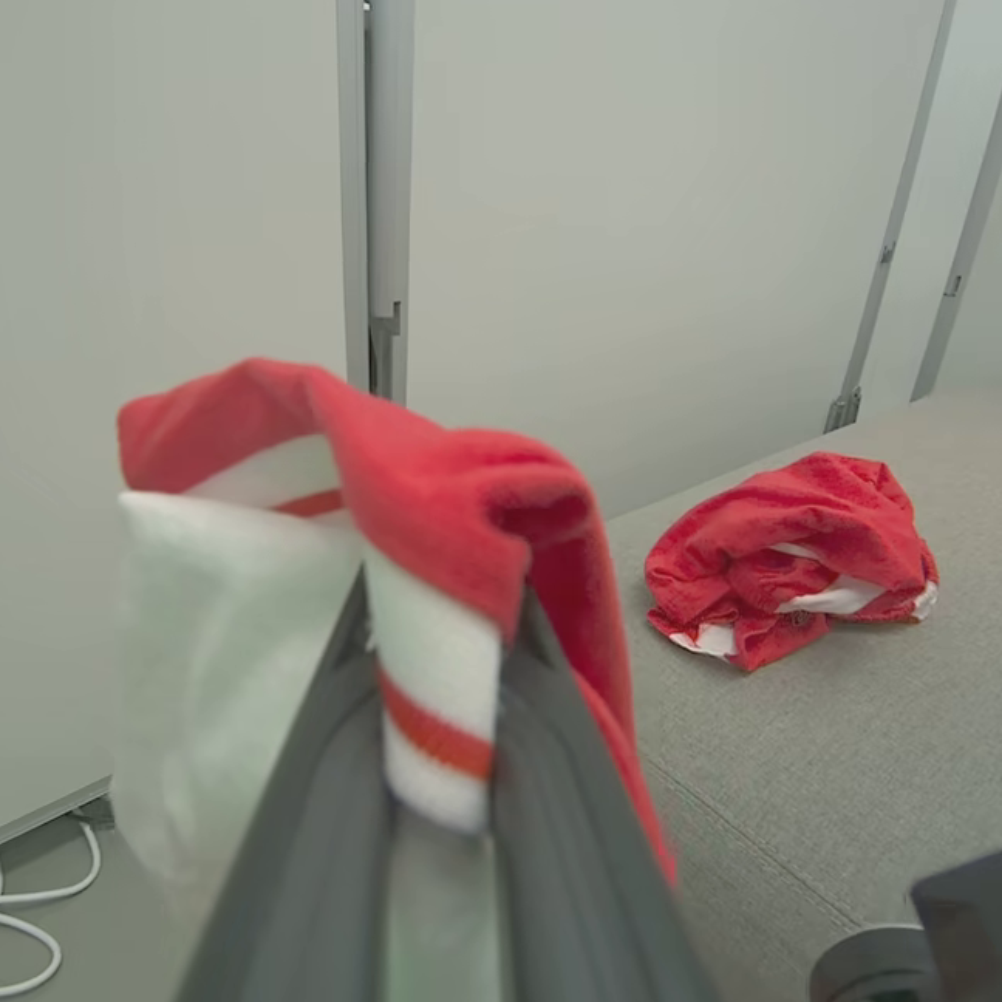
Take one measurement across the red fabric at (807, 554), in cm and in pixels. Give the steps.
Physical size ≈ 16.3 cm
Edges: (654, 601), (913, 522)
Apparent size = sqrt((913 - 654)^2 + (601 - 522)^2) = 271 px
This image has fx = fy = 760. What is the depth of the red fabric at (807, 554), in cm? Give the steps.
Depth = focal length * physical size / apparent size = 760 * 16.3 / 271 = 45.7 cm
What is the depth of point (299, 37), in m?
0.60
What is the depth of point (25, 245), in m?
0.53
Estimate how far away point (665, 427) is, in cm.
113.0
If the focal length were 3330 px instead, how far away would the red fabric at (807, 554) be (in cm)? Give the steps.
Depth = focal length * physical size / apparent size = 3330 * 16.3 / 271 = 200.3 cm
